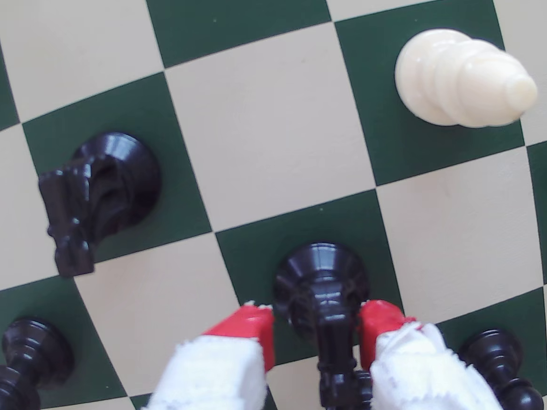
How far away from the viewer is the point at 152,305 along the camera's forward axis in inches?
5.28

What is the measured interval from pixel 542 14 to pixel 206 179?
86 mm

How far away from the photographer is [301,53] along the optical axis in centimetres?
11.9

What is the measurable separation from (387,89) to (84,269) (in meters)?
0.072

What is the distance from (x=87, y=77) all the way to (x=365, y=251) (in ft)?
0.242

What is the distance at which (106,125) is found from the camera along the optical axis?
123 millimetres

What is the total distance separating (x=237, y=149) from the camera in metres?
0.125

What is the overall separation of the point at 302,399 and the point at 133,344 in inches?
1.76

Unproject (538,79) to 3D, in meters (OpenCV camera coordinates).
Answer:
(0.061, -0.029, 0.120)

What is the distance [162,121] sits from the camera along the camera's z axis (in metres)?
0.123

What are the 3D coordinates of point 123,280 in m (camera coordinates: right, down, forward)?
(-0.035, 0.018, 0.132)

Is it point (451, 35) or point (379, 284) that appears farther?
point (379, 284)

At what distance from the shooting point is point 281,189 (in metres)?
0.127

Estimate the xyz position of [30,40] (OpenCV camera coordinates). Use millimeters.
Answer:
(-56, -37, 117)

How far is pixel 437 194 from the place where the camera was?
0.127 metres

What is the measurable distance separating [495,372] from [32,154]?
0.120 metres

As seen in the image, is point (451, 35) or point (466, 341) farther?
point (466, 341)

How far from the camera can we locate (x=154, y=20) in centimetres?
11.7

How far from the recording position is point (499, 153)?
12.5cm
